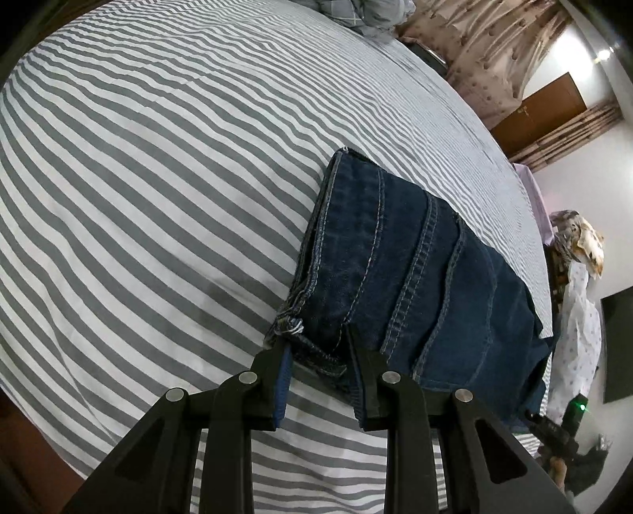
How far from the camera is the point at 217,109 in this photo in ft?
0.532

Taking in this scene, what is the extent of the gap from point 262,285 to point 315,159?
0.392 ft

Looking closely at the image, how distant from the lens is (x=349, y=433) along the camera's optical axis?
0.457 ft

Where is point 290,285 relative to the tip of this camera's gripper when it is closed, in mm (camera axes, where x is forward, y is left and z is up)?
(22, 16, 21)

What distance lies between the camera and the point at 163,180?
5.06 inches

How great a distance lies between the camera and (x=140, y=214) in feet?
0.383

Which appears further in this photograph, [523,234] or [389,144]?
[523,234]

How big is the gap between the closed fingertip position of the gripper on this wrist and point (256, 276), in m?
0.047

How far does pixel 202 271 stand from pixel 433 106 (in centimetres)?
62.2

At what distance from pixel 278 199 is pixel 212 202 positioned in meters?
0.047

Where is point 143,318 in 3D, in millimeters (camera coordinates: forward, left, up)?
(105, 95, -30)

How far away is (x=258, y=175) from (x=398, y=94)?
37.8cm

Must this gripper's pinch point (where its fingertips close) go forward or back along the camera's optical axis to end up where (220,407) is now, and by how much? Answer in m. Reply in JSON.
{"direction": "back", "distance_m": 0.074}

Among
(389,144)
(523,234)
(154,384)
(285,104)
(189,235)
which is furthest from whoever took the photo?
(523,234)

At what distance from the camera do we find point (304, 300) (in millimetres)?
122

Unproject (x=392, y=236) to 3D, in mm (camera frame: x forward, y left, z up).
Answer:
(160, -52, 19)

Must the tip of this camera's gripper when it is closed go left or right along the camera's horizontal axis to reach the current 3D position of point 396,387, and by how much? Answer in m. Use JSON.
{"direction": "right", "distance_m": 0.026}

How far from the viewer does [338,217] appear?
0.490 feet

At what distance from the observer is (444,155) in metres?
0.355

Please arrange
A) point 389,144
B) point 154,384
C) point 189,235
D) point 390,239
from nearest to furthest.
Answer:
point 154,384
point 189,235
point 390,239
point 389,144

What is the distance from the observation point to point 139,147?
4.85 inches

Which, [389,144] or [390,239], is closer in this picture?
[390,239]

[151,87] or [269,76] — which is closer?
[151,87]

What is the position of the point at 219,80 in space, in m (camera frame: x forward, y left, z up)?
(0.171, 0.095, 0.179)

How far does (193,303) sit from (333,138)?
19.2 centimetres

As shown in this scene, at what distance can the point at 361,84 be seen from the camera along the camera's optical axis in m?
0.294

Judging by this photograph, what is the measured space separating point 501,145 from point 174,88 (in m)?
3.993
